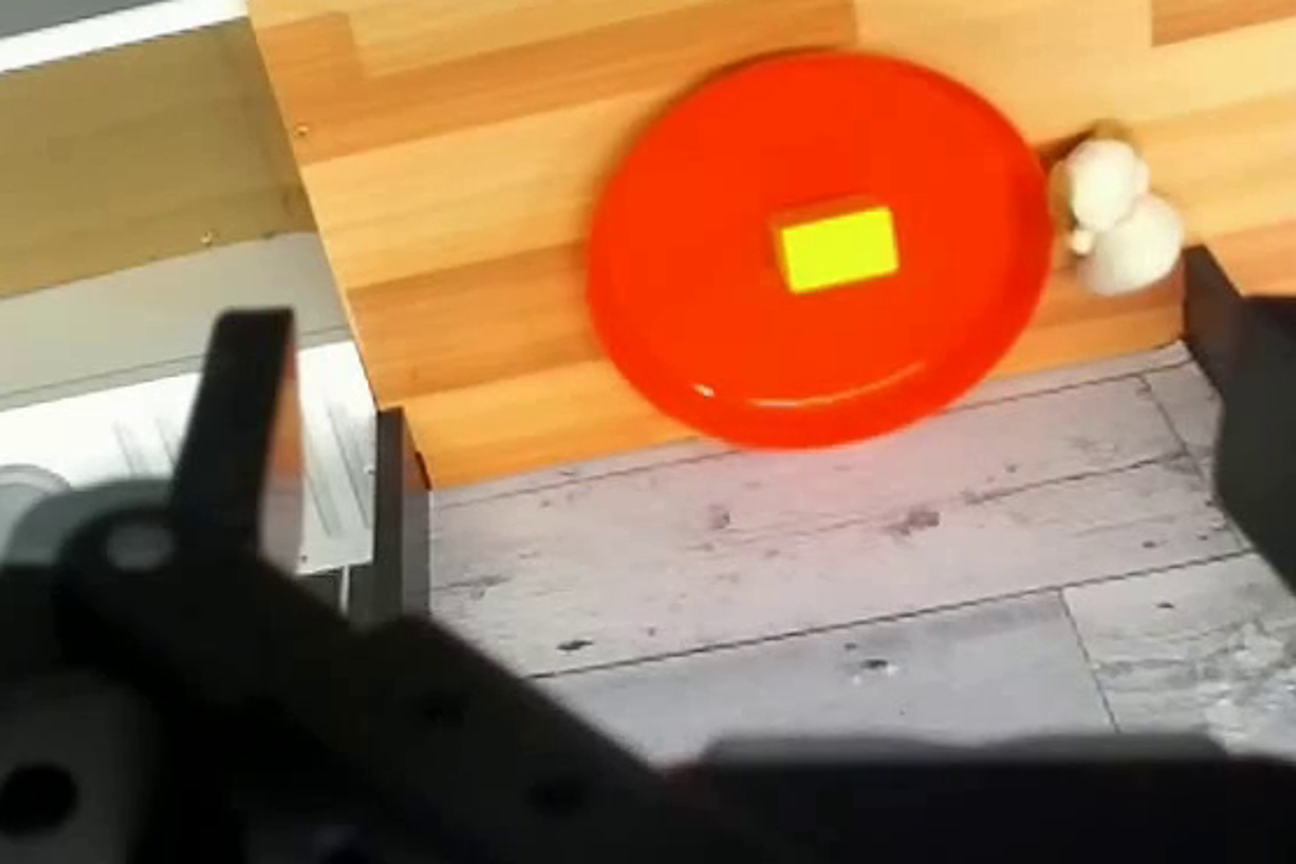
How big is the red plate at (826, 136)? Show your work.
True size ~ 18.6 cm
Edges: (588, 250), (1050, 250)
Size in pixels = 1050 - 588 = 462 px
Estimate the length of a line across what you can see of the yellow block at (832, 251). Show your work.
True size ~ 4.6 cm
Edges: (782, 262), (894, 238)
Size in pixels = sqrt((894 - 782)**2 + (262 - 238)**2) = 115 px
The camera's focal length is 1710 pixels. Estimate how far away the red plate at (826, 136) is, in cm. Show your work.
Depth = focal length * true size / size in pixels = 1710 * 18.6 / 462 = 68.8 cm
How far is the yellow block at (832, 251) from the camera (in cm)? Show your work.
Depth = focal length * true size / size in pixels = 1710 * 4.6 / 115 = 68.4 cm
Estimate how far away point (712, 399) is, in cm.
71.5
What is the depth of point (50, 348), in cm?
80.0
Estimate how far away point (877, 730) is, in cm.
61.3
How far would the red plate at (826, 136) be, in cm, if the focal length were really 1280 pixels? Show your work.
Depth = focal length * true size / size in pixels = 1280 * 18.6 / 462 = 51.5 cm
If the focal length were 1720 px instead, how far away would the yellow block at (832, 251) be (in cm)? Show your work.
Depth = focal length * true size / size in pixels = 1720 * 4.6 / 115 = 68.8 cm
